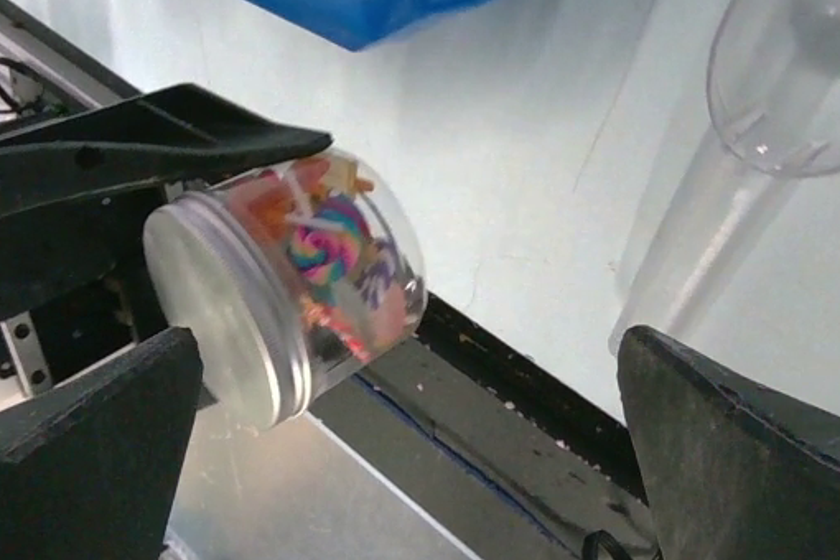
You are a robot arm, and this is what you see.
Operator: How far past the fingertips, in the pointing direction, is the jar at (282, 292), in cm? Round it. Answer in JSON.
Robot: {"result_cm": 4}
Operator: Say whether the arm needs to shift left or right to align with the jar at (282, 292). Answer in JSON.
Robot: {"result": "left"}
